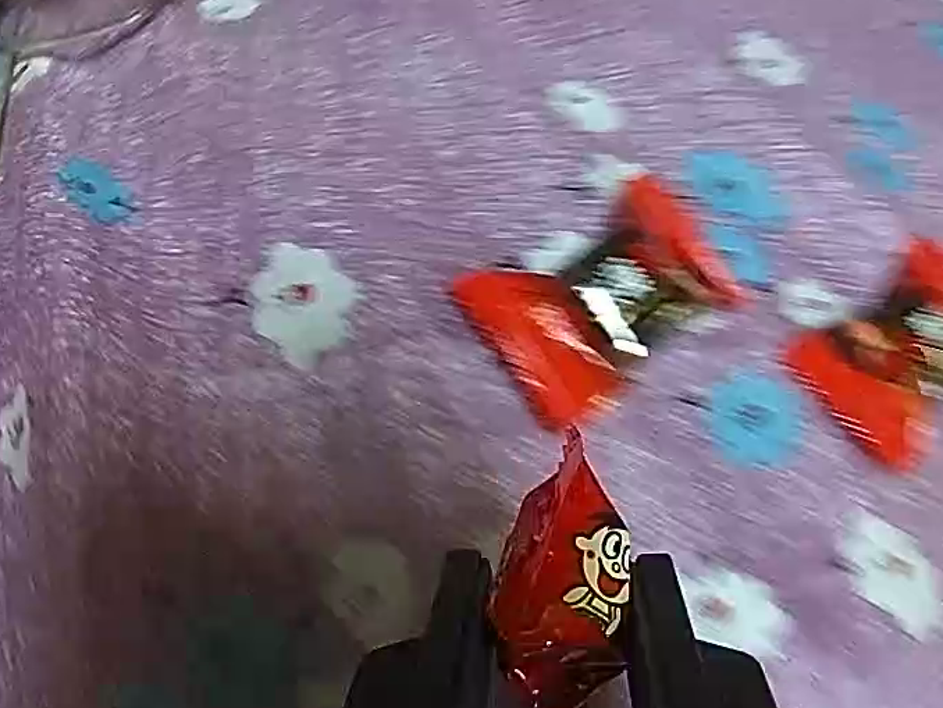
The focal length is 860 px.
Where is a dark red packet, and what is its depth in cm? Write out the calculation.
Location: (561, 589)
Endpoints: (495, 583), (627, 592)
Size in pixels = sqrt((627 - 495)^2 + (592 - 583)^2) = 132 px
Real size: about 1.7 cm
Distance = focal length * real size / size in pixels = 860 * 1.7 / 132 = 11.1 cm
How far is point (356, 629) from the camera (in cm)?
13.6
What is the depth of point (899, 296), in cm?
19.8
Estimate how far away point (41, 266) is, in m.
0.161
